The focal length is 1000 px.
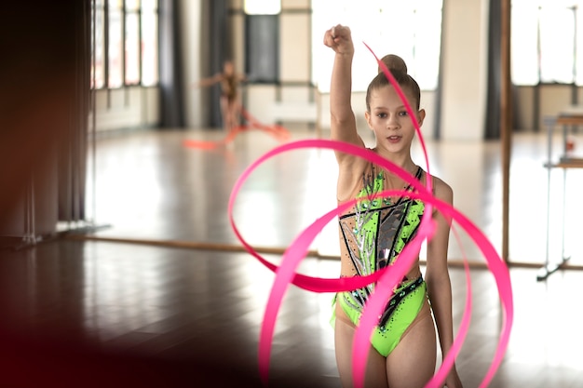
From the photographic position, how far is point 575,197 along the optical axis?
10898 mm

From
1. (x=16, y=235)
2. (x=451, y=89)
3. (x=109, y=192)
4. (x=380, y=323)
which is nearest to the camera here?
(x=380, y=323)

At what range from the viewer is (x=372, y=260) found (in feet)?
9.12

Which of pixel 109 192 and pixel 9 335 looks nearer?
pixel 9 335

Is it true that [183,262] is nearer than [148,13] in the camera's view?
Yes

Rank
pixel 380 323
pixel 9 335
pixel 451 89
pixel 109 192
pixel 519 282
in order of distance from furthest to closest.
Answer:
pixel 451 89
pixel 109 192
pixel 519 282
pixel 9 335
pixel 380 323

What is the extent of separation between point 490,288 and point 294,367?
7.11 ft

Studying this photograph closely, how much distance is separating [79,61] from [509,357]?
460 cm

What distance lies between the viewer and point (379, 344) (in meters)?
2.82

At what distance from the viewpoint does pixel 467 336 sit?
520 centimetres

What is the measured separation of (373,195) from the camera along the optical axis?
9.09 ft

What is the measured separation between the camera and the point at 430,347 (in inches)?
111

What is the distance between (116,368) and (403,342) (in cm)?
202

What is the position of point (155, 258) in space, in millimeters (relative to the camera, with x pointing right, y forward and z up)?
(-996, 7383, -472)

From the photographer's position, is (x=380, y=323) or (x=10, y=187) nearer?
(x=380, y=323)

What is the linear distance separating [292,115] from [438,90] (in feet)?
11.5

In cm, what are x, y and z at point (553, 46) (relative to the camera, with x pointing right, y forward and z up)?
(525, 2011, 296)

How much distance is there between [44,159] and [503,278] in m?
6.29

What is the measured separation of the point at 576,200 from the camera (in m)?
10.7

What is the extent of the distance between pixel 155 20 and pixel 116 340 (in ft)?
59.3

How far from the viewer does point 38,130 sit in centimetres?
823

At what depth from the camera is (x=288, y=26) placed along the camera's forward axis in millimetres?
22078

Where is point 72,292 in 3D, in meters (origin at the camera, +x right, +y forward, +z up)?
(-1.34, 6.15, -0.60)
